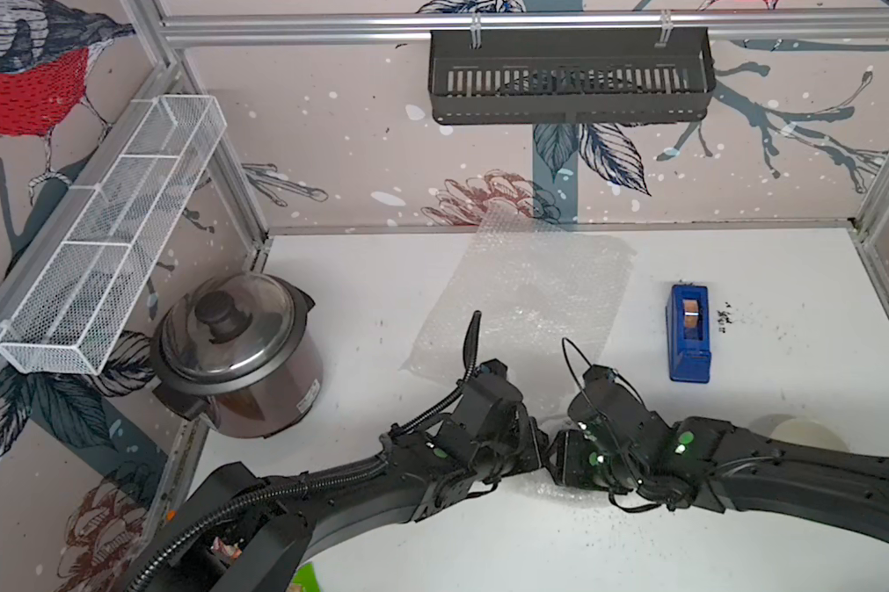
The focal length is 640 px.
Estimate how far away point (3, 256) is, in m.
0.70
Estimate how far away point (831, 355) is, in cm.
105.5
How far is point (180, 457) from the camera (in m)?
1.00
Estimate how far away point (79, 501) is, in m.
0.81
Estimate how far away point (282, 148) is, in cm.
114.4
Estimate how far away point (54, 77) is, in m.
0.78
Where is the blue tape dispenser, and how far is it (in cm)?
(687, 308), 102.5 cm
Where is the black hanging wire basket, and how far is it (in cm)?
(498, 81), 108.6 cm
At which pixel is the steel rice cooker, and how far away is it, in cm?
(240, 348), 85.8 cm
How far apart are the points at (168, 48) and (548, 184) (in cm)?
65.1
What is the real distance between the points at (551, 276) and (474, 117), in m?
0.34
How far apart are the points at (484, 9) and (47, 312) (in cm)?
69.4
